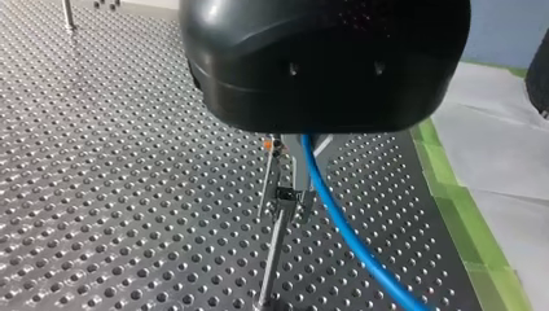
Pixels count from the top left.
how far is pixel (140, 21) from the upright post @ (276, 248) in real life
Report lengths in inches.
24.0
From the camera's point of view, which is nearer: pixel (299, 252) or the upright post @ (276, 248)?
upright post @ (276, 248)
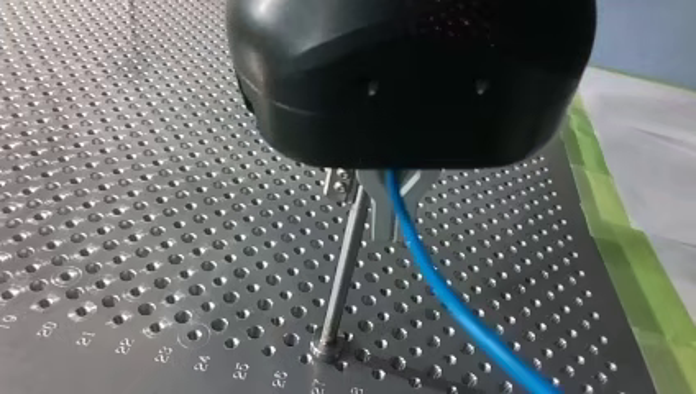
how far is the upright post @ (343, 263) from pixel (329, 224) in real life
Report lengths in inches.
5.0
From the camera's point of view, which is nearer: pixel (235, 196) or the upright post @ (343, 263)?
upright post @ (343, 263)
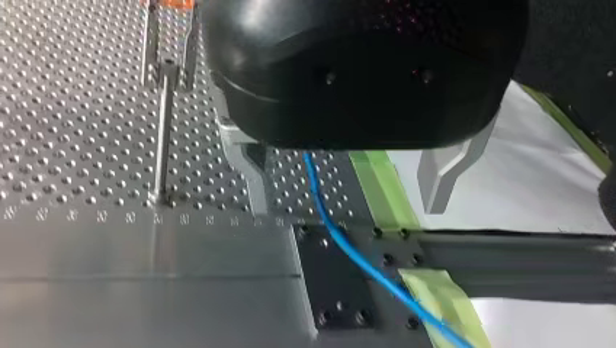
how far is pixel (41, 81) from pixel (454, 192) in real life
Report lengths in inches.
17.2
